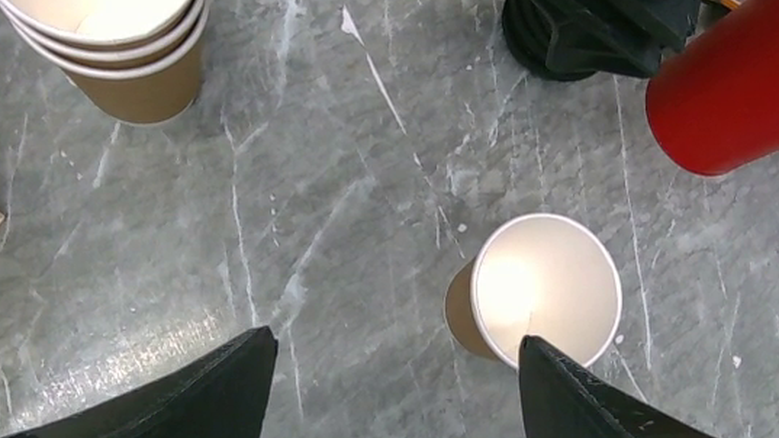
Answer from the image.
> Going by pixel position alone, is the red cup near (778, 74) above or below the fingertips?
In the image, the red cup near (778, 74) is above the fingertips.
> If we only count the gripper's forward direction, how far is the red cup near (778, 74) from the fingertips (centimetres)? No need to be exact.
Measured along the approach axis, the fingertips are short of the red cup near (778, 74) by 24 cm.
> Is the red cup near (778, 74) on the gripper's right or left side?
To grasp the red cup near (778, 74), the jaws have to slide right.
